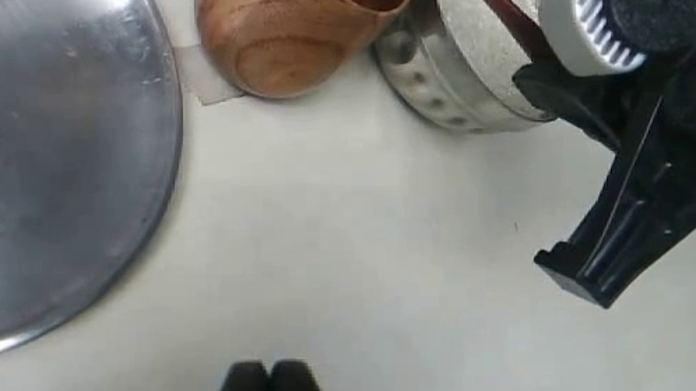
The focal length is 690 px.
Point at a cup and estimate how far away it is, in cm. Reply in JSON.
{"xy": [292, 0], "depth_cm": 26.3}
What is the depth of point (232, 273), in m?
0.290
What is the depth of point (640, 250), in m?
0.207
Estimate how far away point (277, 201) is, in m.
0.318
